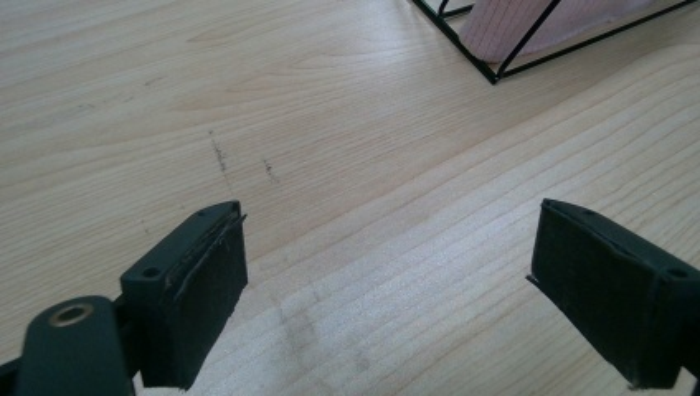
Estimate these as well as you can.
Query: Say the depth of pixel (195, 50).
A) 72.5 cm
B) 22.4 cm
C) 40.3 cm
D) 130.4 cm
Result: B)
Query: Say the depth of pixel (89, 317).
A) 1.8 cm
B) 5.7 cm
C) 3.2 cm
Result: B)
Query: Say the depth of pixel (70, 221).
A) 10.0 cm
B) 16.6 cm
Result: B)
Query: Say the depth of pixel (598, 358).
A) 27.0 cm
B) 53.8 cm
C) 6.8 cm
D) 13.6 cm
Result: D)
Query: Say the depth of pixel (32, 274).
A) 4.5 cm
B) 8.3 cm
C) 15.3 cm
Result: C)
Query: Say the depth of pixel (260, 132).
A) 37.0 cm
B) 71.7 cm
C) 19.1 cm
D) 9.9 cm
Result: C)
